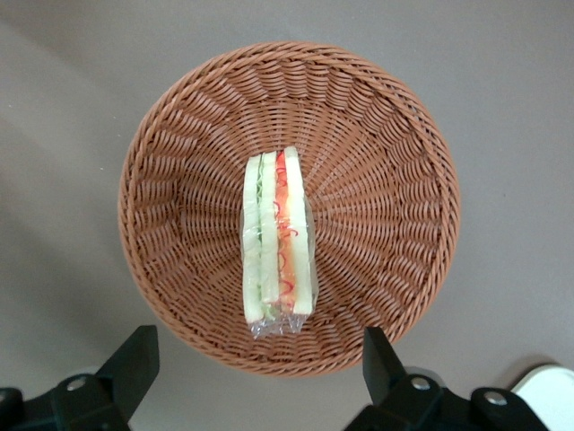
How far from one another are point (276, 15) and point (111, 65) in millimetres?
163

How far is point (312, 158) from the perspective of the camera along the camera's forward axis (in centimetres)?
32.4

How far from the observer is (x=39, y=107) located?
338 mm

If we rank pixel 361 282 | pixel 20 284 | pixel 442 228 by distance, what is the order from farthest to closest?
pixel 20 284 > pixel 361 282 > pixel 442 228

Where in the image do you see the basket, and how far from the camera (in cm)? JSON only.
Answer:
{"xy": [395, 171], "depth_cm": 33.0}

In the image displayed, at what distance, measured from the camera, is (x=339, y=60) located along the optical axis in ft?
0.884

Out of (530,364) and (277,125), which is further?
(530,364)

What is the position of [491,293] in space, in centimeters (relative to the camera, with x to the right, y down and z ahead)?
(21.1, 7.6, 36.2)

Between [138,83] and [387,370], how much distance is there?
1.095 ft

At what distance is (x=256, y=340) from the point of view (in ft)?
1.116

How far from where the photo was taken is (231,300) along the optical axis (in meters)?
0.357

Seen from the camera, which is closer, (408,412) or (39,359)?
(408,412)

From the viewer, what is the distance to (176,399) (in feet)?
1.301

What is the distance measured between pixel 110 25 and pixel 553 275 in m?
0.501

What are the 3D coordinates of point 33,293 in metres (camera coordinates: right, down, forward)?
(-0.278, 0.079, 0.376)

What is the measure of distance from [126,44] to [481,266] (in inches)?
16.21

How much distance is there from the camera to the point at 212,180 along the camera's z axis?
1.094ft

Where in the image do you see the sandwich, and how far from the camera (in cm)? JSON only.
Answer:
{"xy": [278, 241], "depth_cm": 25.5}

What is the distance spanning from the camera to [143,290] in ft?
1.033
